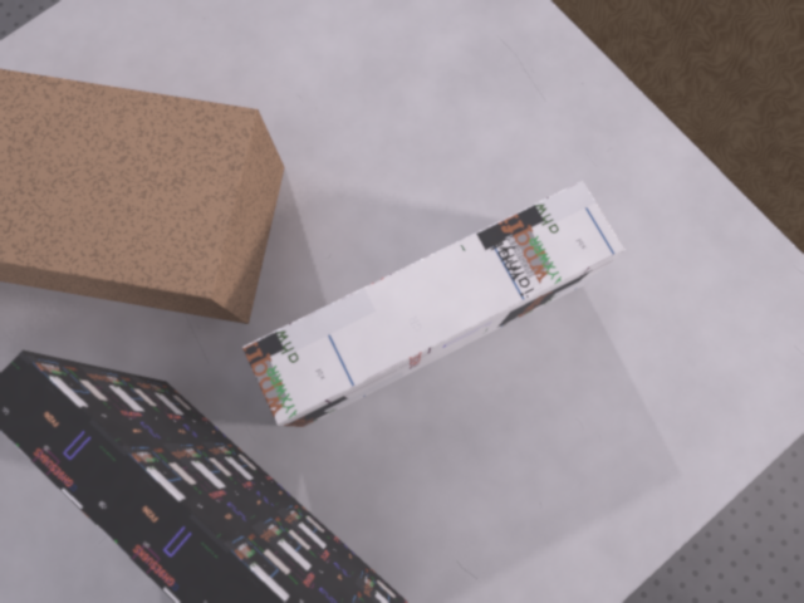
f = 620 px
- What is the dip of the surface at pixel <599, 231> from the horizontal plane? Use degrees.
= 0
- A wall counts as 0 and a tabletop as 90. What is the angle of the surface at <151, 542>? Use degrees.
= 90
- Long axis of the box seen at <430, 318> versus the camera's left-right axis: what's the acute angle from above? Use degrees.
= 27
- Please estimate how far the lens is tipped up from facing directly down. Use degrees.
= 12
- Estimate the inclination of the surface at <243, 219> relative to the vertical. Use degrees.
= 0
